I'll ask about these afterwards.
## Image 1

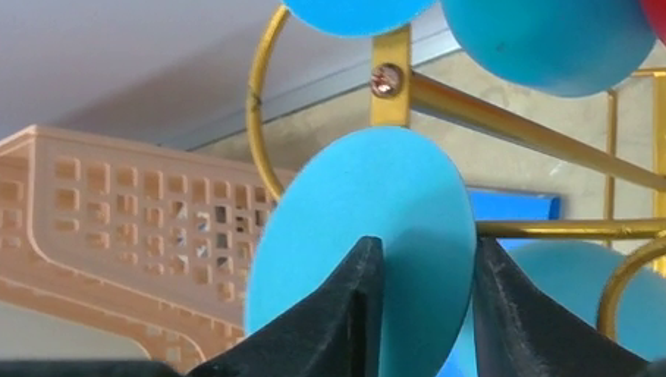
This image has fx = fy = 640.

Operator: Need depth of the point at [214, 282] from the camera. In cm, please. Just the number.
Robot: 51.4
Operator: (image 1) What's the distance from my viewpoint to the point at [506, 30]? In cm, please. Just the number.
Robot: 22.3
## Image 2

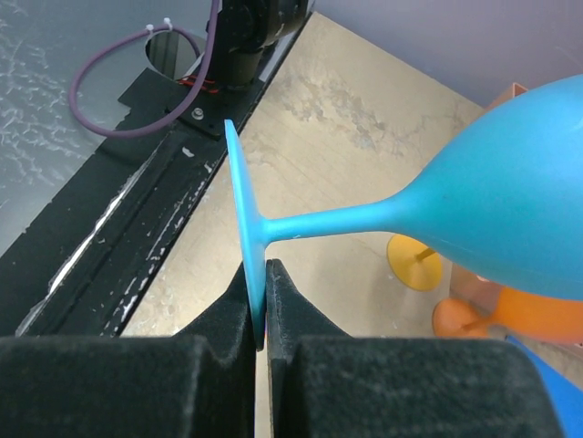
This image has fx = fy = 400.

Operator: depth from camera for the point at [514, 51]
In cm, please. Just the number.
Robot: 64.8
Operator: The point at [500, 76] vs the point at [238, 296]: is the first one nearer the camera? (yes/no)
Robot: no
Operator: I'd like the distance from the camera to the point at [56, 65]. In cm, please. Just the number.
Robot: 41.1
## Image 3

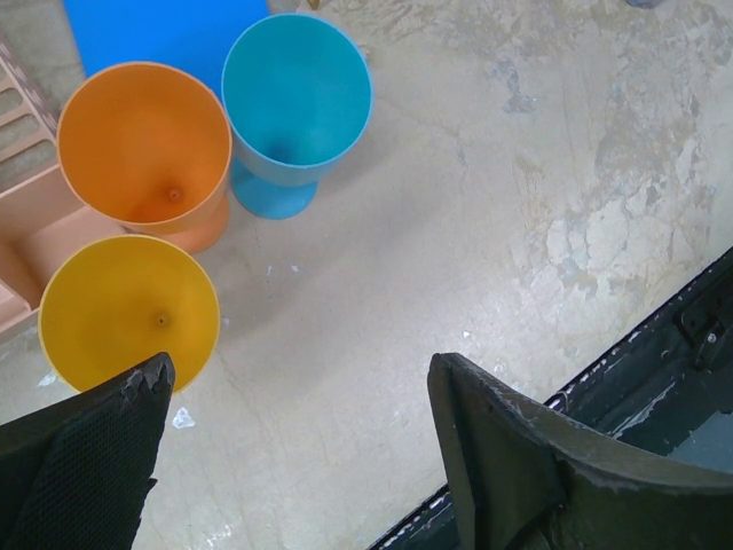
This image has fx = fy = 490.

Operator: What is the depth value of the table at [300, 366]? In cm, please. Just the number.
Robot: 41.1
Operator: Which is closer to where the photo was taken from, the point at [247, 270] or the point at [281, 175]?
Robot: point at [281, 175]
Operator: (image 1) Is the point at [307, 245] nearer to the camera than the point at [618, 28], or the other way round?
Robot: point at [307, 245]
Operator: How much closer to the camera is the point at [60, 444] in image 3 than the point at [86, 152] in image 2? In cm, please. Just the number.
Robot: 29.3
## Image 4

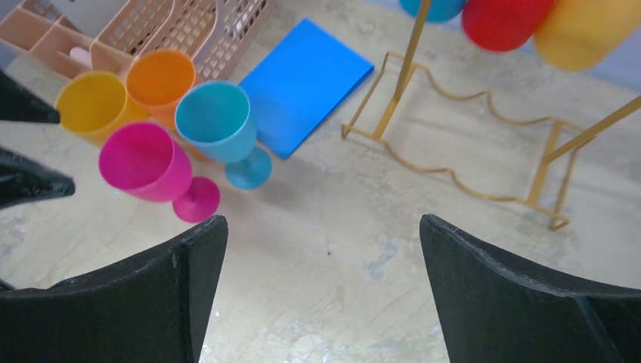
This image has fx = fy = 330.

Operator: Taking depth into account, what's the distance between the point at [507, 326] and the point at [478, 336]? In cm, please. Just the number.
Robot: 1.8
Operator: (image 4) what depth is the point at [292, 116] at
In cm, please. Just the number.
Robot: 54.0
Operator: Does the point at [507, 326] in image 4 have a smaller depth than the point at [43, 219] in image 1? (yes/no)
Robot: yes
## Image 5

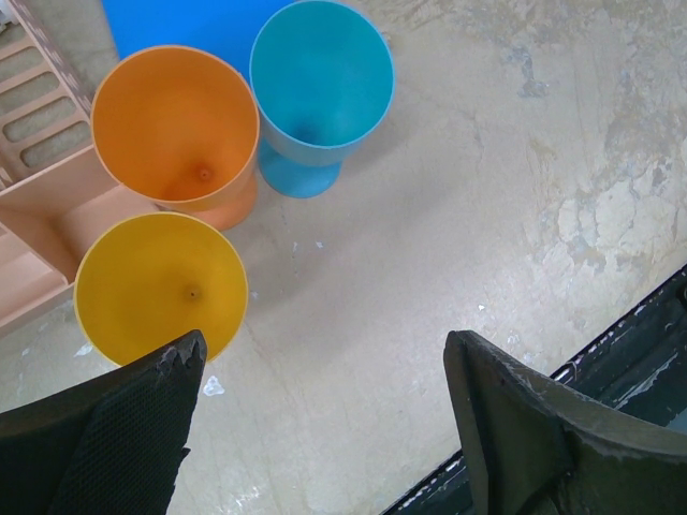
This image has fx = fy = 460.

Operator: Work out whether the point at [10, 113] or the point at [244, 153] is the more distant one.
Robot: point at [10, 113]
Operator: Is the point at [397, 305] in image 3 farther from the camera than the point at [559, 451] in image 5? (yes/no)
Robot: yes
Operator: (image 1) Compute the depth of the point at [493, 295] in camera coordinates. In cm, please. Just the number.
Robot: 10.4
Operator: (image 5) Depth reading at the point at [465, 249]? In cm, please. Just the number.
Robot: 43.8
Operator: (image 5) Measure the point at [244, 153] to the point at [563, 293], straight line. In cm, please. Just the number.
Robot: 33.7
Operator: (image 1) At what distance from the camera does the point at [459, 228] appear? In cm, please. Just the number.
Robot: 13.6
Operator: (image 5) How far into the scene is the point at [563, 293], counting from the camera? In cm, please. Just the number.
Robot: 45.2
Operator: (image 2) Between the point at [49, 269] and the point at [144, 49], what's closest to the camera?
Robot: point at [49, 269]
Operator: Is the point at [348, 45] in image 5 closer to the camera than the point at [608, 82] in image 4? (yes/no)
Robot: yes
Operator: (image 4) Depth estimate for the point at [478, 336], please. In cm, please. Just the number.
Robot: 9.3
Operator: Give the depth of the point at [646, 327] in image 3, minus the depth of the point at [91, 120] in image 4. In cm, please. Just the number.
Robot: 8.1
